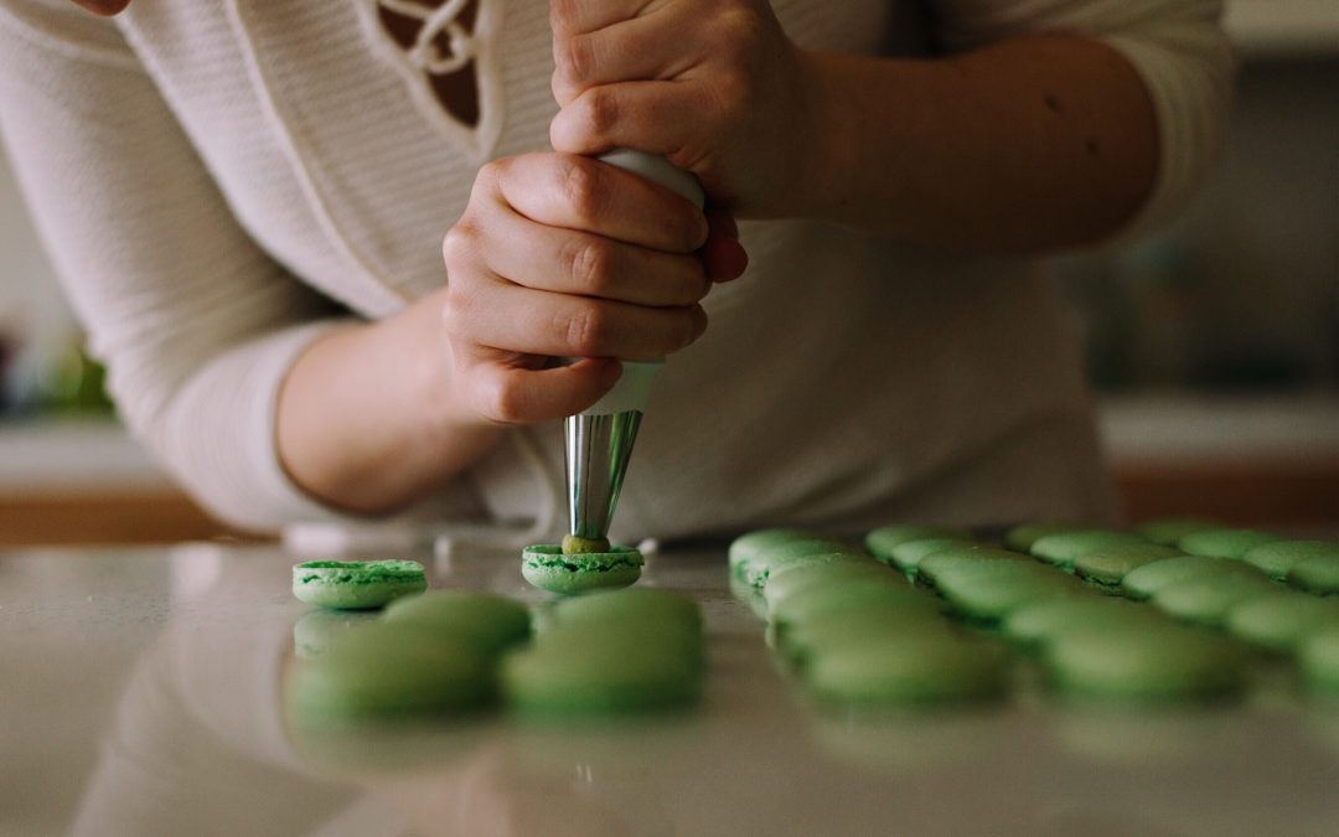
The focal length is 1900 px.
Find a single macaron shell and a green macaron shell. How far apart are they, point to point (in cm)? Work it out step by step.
Single macaron shell: pixel (388, 676), depth: about 40.8 cm
Green macaron shell: pixel (909, 671), depth: about 40.6 cm
Difference in the image plane: about 11.2 cm
Depth difference = 40.8 - 40.6 = 0.2 cm
Straight-line distance = sqrt(difference in the image plane^2 + depth difference^2) = sqrt(11.2^2 + 0.2^2) = 11.2 cm
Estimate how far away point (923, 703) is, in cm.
40.6
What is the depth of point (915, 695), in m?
0.406
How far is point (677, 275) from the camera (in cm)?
54.5
